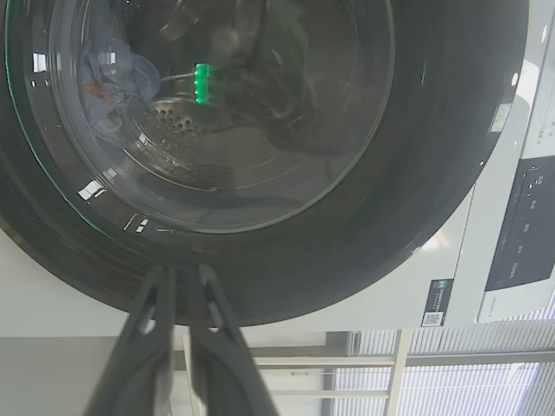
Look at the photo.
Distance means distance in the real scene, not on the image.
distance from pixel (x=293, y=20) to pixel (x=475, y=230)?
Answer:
Best guess: 27.8 centimetres.
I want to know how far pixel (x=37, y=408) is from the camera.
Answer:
90.4 centimetres from the camera.
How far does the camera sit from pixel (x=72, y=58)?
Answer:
It's roughly 39.0 centimetres from the lens.
